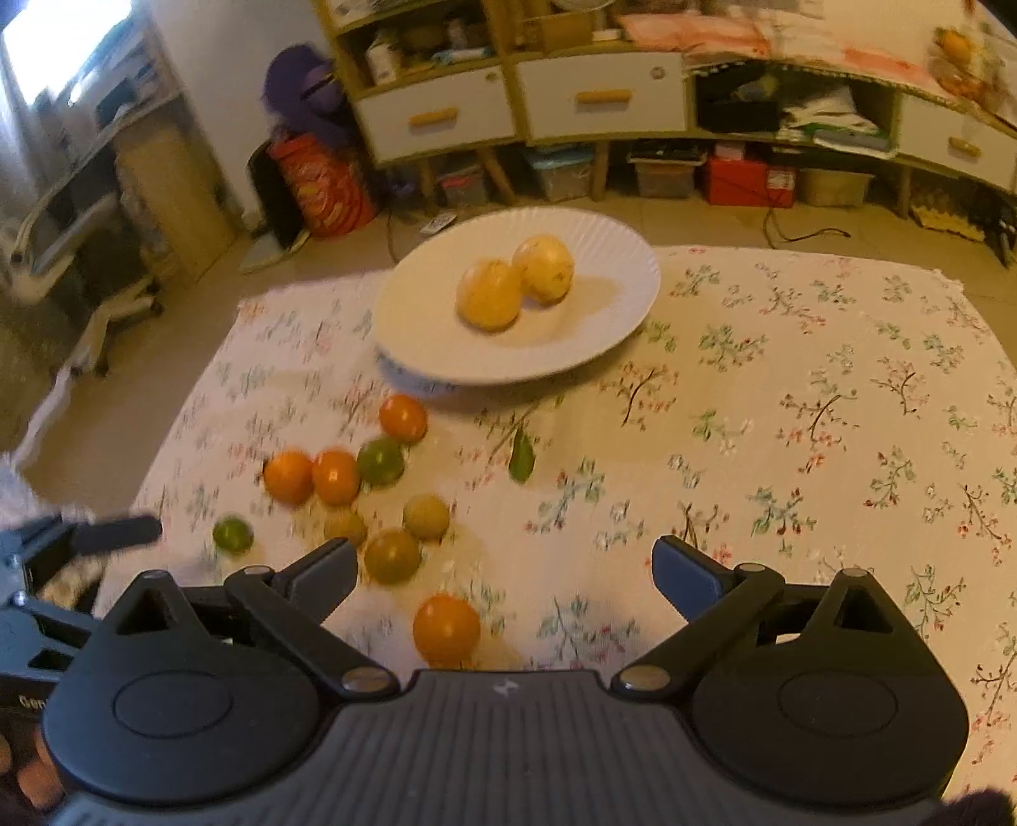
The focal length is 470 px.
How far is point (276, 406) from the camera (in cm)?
36.0
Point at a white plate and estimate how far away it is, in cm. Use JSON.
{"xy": [418, 328], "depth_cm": 33.9}
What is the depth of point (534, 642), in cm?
21.6
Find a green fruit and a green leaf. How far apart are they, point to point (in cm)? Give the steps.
Green fruit: pixel (379, 460), depth ~ 28.2 cm
Green leaf: pixel (520, 466), depth ~ 27.9 cm
Difference in the image plane ~ 8.6 cm
Depth difference = 28.2 - 27.9 = 0.3 cm
Straight-line distance = sqrt(difference in the image plane**2 + depth difference**2) = sqrt(8.6**2 + 0.3**2) = 8.6 cm
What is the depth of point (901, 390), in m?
0.241
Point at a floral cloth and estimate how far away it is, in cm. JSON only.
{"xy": [810, 417], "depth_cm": 24.8}
